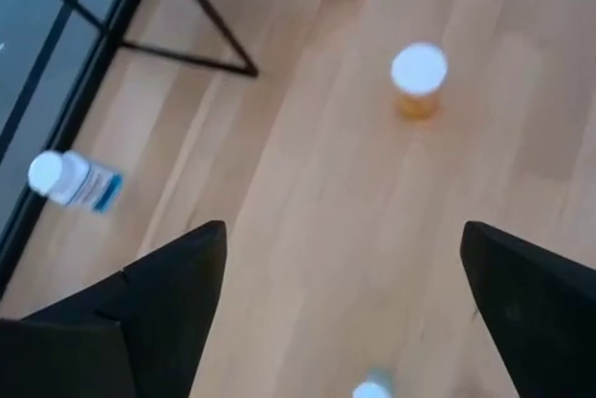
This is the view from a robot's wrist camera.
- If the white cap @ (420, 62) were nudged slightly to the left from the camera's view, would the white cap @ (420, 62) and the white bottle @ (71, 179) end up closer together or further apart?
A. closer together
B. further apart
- A
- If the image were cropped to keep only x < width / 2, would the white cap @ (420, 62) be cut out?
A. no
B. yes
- B
